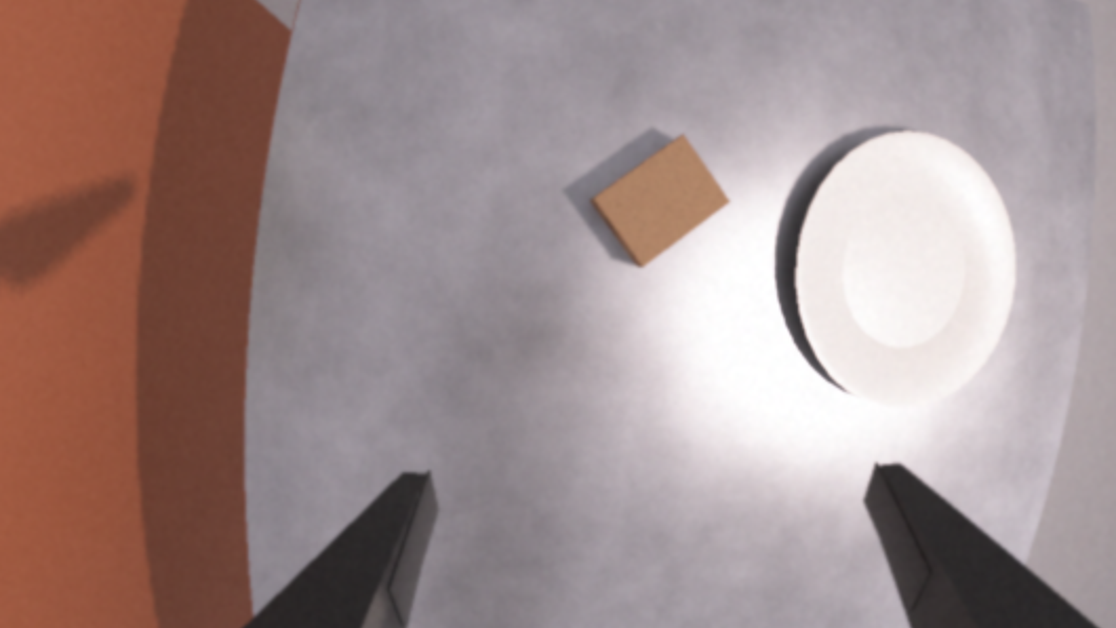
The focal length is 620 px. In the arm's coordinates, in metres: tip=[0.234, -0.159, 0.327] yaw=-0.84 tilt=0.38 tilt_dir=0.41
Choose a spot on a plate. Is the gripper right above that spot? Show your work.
Plate: pixel (906, 270)
Going straight down, the gripper lands at: (575, 332)
Offset right in the image ≈ 0.221 m
Offset up in the image ≈ 0.033 m
Image right, in the arm's axes = (cos(yaw), sin(yaw)) = (cos(-0.84), sin(-0.84)) = (0.667, -0.745)
Image up, in the arm's axes = (-sin(yaw), cos(yaw)) = (0.745, 0.667)
Move = offset right · image right + offset up · image up = 0.221 · (0.667, -0.745) + 0.033 · (0.745, 0.667) = (0.172, -0.143) m
New position = tip + move = (0.234, -0.159) + (0.172, -0.143) = (0.406, -0.302) m
Distance to move = √(0.172² + (-0.143)²) = 0.224 m
Lined up (within 0.02 m)? 0.224 ≥ 0.02, so no
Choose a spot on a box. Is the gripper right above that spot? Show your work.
Box: pixel (660, 201)
Going straight down, the gripper lands at: (575, 332)
Offset right in the image ≈ 0.046 m
Offset up in the image ≈ 0.075 m
Image right, in the arm's axes = (cos(yaw), sin(yaw)) = (cos(-0.84), sin(-0.84)) = (0.667, -0.745)
Image up, in the arm's axes = (-sin(yaw), cos(yaw)) = (0.745, 0.667)
Move = offset right · image right + offset up · image up = 0.046 · (0.667, -0.745) + 0.075 · (0.745, 0.667) = (0.087, 0.016) m
New position = tip + move = (0.234, -0.159) + (0.087, 0.016) = (0.321, -0.143) m
Distance to move = √(0.087² + 0.016²) = 0.088 m
Lined up (within 0.02 m)? 0.088 ≥ 0.02, so no
